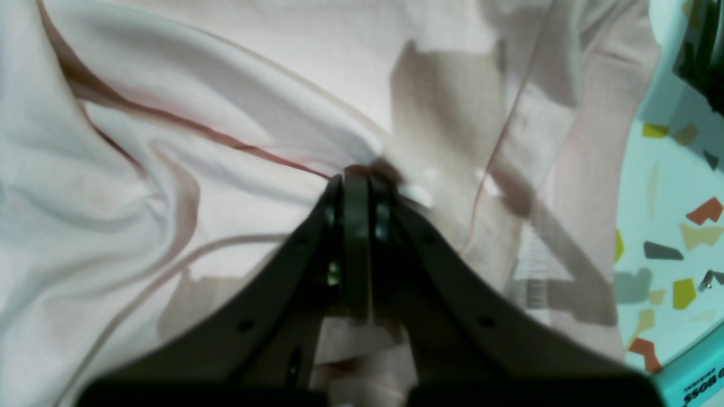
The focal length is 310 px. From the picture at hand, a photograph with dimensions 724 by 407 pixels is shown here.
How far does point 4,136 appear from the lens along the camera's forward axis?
99 mm

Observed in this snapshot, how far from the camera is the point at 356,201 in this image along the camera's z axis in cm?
9.3

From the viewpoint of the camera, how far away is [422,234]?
0.084 m

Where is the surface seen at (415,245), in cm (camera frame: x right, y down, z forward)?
(1.3, 1.0, 7.9)

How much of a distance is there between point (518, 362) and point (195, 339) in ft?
0.175

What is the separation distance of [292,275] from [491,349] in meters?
0.043

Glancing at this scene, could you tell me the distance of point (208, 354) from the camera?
1.99 inches

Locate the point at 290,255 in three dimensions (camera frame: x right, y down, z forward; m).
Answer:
(-0.018, 0.013, 0.078)

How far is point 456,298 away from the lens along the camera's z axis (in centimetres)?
6.2

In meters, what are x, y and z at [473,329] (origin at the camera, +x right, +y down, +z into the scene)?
(0.019, 0.022, 0.055)

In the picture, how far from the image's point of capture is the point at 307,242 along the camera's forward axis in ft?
0.270

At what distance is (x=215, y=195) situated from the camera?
0.114m

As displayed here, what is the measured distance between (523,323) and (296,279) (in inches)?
1.83

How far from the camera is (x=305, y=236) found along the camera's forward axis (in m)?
0.084

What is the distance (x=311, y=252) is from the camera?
79 mm
